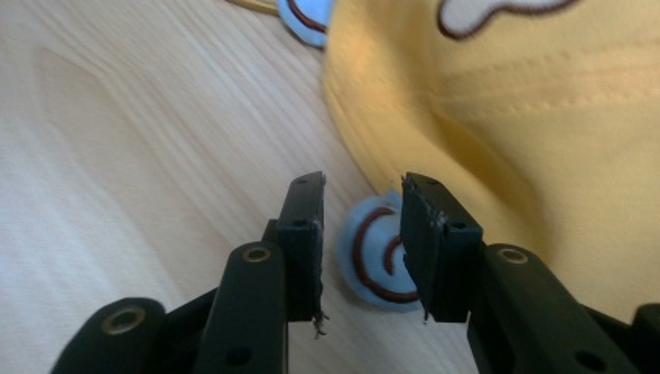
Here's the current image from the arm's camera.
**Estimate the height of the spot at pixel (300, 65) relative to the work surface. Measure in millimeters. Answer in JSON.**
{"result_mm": 0}

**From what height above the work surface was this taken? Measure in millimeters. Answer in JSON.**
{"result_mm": 130}

